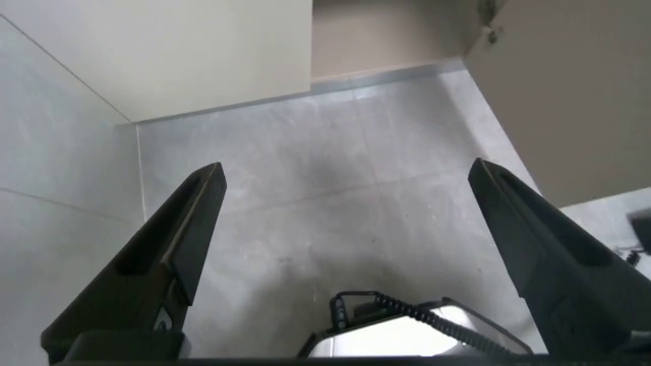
Operator: Compare point 489,139 with point 301,38: which one is closer to the camera?
Robot: point 301,38
Operator: hey which is further back, the floor near 336,132 or point 166,103
Robot: the floor near 336,132
Operator: Estimate how far from the lens point 219,275 is.
Robot: around 760 millimetres
Operator: farther from camera: point 396,147 or point 136,68?
Robot: point 396,147
Operator: Give me the range from the camera to point 301,190.
Robot: around 793 millimetres
